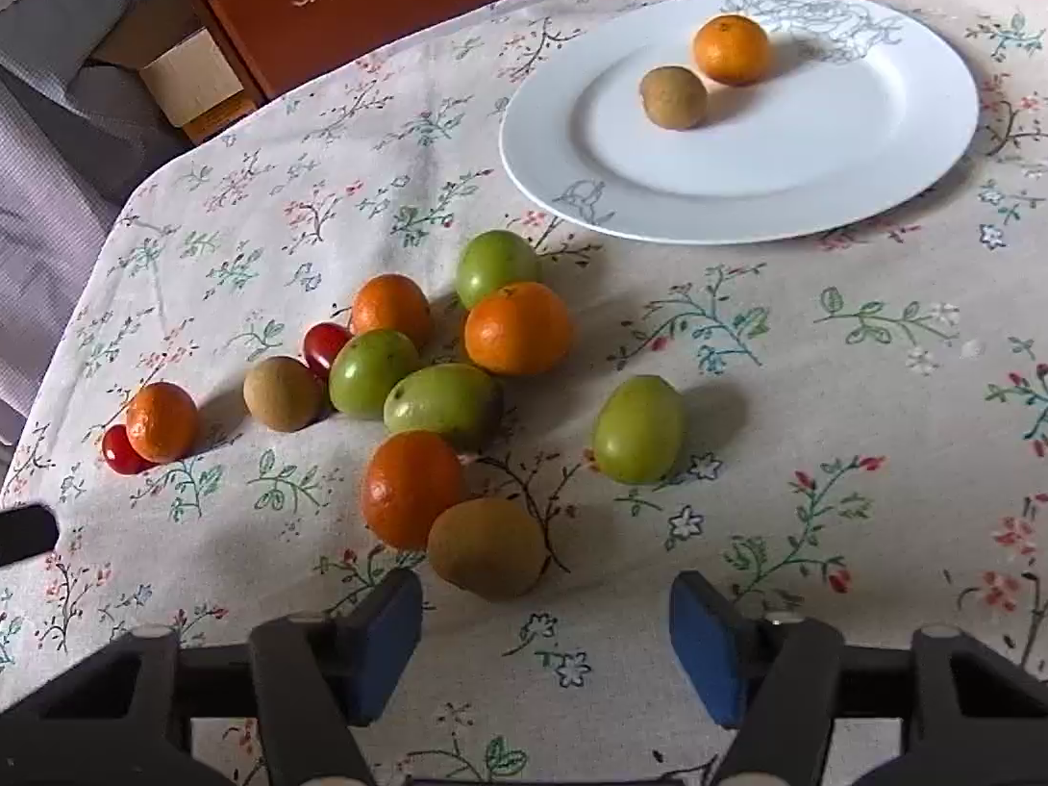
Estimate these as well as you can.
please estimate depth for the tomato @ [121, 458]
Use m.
0.267 m
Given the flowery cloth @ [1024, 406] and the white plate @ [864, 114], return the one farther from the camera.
the white plate
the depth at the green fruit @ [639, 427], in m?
0.184 m
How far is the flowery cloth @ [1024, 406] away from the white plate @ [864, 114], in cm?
14.7 cm
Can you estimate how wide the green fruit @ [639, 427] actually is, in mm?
24 mm
